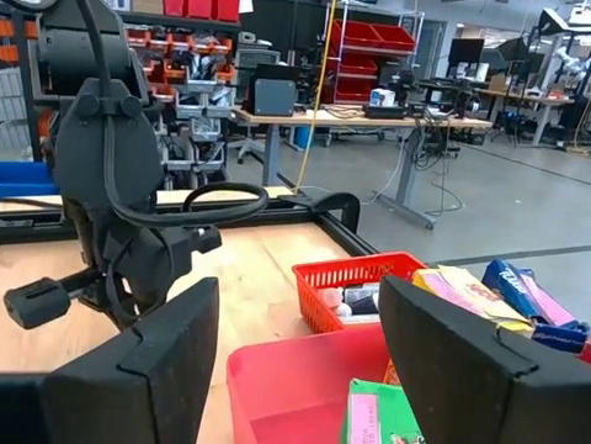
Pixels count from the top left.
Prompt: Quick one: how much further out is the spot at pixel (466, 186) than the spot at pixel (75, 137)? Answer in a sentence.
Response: The depth gap between the spot at pixel (75, 137) and the farther spot at pixel (466, 186) is 378.5 cm.

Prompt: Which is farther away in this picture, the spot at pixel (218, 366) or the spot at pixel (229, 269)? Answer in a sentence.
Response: Of the spot at pixel (218, 366) and the spot at pixel (229, 269), the one farther from the camera is the spot at pixel (229, 269).

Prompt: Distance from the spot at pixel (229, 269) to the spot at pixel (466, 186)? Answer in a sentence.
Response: The spot at pixel (229, 269) lies at a distance from the spot at pixel (466, 186) of about 391.2 cm.

